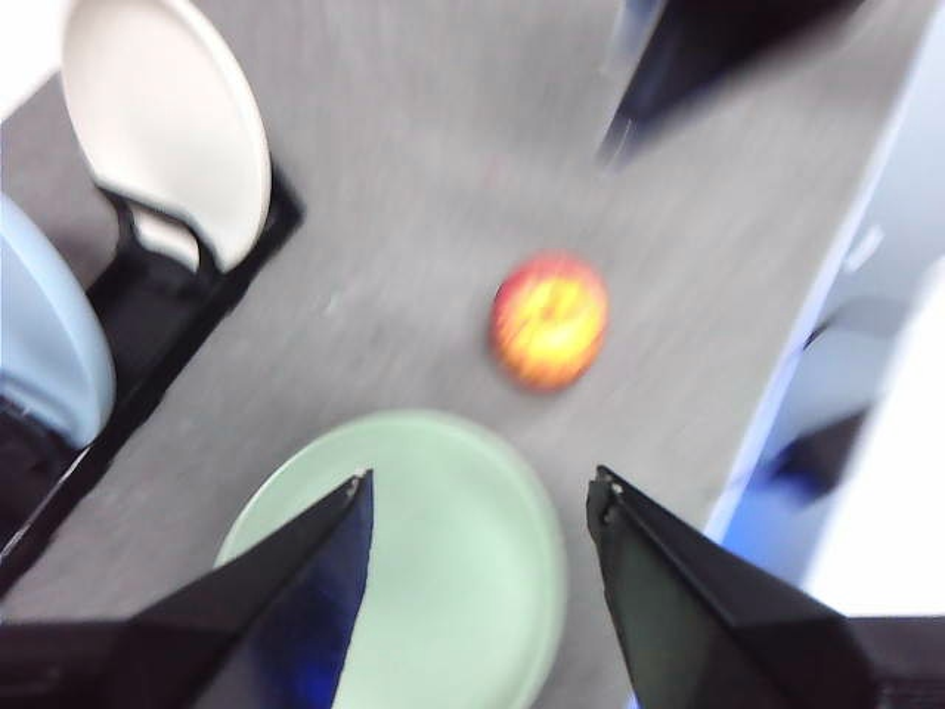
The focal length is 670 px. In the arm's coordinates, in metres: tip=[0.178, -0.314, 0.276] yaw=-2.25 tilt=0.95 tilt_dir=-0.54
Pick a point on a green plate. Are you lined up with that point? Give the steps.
Green plate: pixel (458, 628)
Going straight down, the gripper lands at: (585, 682)
Gap right in the image ≈ -0.069 m
Gap up in the image ≈ 0.028 m
Image right, in the arm's axes = (cos(yaw), sin(yaw)) = (cos(-2.25), sin(-2.25)) = (-0.628, -0.778)
Image up, in the arm's axes = (-sin(yaw), cos(yaw)) = (0.778, -0.628)
Move = gap right · image right + gap up · image up = -0.069 · (-0.628, -0.778) + 0.028 · (0.778, -0.628) = (0.065, 0.036) m
Goal = tip + move = (0.178, -0.314) + (0.065, 0.036) = (0.243, -0.278) m
Distance to move = √(0.065² + 0.036²) = 0.074 m
Lined up (within 0.02 m)? 0.074 ≥ 0.02, so no
